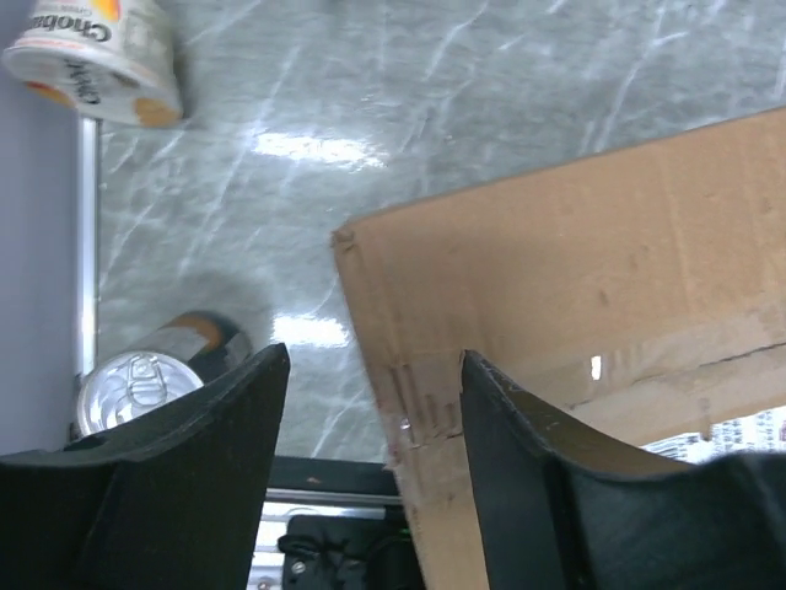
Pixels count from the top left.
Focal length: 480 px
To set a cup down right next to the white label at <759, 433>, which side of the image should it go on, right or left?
right
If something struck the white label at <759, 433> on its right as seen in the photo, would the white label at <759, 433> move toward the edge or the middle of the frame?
the middle
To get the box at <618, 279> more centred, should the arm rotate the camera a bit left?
no
